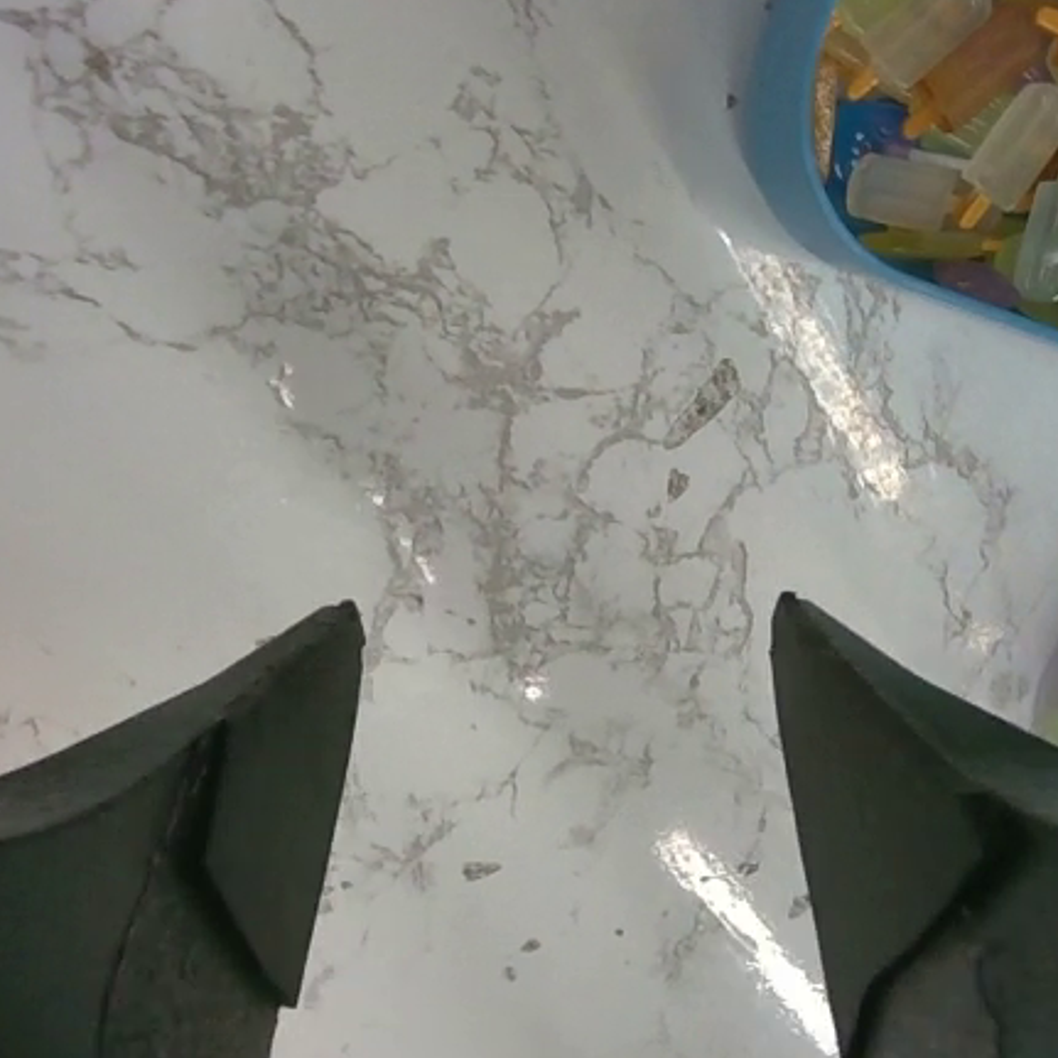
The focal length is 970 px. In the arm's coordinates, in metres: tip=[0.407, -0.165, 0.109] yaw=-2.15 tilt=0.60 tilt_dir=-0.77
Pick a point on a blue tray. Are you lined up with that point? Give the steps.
Blue tray: at (774, 119)
Spot straight below the gripper: (516, 467)
Error right in the picture ≈ 0.054 m
Error up in the picture ≈ 0.081 m
Picture right, in the arm's axes = (cos(yaw), sin(yaw)) = (cos(-2.15), sin(-2.15)) = (-0.547, -0.837)
Picture up, in the arm's axes = (-sin(yaw), cos(yaw)) = (0.837, -0.547)
Move = error right × picture right + error up × picture up = 0.054 × (-0.547, -0.837) + 0.081 × (0.837, -0.547) = (0.038, -0.090) m
New position = tip + move = (0.407, -0.165) + (0.038, -0.090) = (0.445, -0.255) m
Length of the move = √(0.038² + (-0.090)²) = 0.098 m
Lined up (within 0.02 m)? 0.098 ≥ 0.02, so no
